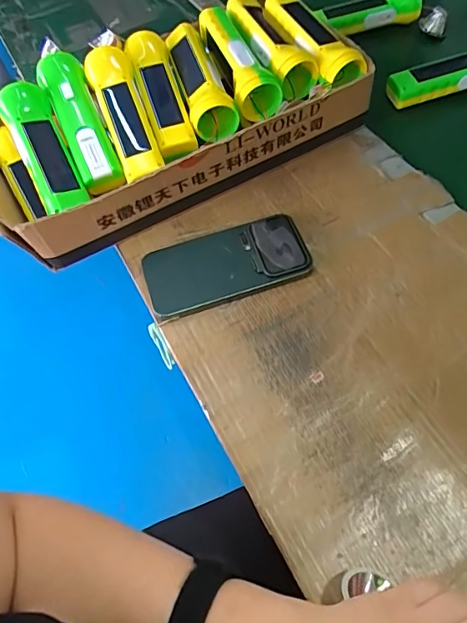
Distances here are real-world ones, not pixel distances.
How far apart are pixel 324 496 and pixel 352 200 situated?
30.6cm

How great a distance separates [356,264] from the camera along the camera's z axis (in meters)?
0.467

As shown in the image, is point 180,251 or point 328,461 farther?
point 180,251

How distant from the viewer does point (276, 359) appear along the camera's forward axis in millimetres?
426

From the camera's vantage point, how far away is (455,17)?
0.899 metres

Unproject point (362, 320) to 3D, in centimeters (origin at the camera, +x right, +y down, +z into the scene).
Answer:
(12.1, 0.8, 43.5)

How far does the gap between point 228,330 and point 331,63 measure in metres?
0.312

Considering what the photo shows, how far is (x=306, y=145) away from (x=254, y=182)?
2.93 inches

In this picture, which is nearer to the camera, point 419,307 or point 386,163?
point 419,307

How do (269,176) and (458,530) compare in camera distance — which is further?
(269,176)

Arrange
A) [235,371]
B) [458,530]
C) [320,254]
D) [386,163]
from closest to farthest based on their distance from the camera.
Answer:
[458,530] → [235,371] → [320,254] → [386,163]

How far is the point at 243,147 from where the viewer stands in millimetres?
479

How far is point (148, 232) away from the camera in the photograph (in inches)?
20.03

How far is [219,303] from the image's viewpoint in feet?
1.490

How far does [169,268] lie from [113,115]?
0.662 feet

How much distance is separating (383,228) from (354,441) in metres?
0.226

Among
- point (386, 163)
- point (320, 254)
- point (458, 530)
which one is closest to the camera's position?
point (458, 530)

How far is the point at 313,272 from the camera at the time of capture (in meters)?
0.463

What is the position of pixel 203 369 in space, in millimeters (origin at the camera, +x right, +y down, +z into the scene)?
(-27, 52, 427)

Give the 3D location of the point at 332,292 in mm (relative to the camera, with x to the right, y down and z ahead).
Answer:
(98, -19, 457)

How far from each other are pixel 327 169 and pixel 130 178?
22.7 centimetres

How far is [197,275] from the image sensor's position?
463mm

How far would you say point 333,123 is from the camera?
0.520 meters
